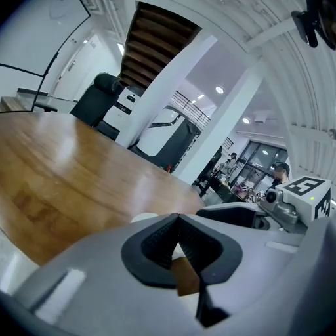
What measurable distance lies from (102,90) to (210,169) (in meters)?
2.088

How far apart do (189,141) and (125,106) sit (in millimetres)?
1311

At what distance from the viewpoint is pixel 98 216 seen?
0.557 feet

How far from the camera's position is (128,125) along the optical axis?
1.103 m

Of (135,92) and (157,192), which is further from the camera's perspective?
(135,92)

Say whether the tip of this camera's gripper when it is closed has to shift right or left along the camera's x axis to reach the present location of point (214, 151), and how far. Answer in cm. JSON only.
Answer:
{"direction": "right", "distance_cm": 53.2}

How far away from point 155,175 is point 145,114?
121.5 cm

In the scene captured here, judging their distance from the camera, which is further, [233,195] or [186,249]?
[233,195]

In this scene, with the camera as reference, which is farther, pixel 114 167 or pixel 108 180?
pixel 114 167

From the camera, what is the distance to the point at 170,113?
135.0 cm

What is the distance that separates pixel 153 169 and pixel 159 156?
920mm

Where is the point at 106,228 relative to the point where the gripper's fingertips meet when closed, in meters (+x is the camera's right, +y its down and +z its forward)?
(-0.137, 0.064, 0.049)

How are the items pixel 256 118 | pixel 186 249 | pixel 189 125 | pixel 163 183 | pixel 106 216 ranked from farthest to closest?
pixel 256 118, pixel 189 125, pixel 163 183, pixel 106 216, pixel 186 249

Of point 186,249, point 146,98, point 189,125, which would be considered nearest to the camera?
point 186,249

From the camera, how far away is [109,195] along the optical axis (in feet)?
0.758

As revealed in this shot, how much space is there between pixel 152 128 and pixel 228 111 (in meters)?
1.054

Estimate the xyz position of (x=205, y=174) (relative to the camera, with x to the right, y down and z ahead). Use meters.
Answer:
(0.795, 0.148, 1.994)

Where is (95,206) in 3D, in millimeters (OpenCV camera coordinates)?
(-156, 82, 184)

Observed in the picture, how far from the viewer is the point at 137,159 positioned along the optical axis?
1.802 ft

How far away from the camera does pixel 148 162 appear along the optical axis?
624mm

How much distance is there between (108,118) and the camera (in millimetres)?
1594

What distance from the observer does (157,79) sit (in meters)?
0.936

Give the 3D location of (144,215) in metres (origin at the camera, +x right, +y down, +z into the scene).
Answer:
(-0.041, 0.081, 0.159)

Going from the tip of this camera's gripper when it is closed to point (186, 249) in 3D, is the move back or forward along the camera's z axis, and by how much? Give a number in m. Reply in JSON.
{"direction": "back", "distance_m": 0.037}

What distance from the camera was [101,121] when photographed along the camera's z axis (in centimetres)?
158.9

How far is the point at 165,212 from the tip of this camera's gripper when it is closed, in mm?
219

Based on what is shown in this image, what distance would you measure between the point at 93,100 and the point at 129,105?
1.050 metres
